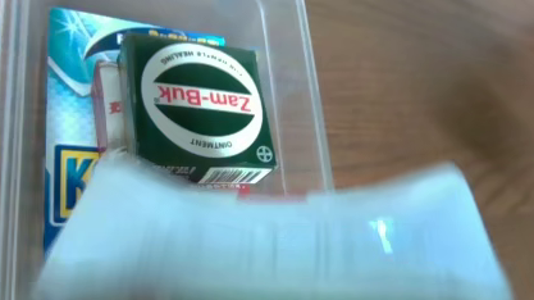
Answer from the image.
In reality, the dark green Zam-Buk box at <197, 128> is 6.1 centimeters wide.
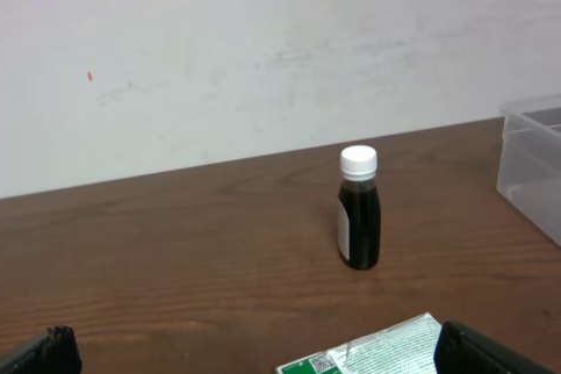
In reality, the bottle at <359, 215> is 3.4 centimeters wide.
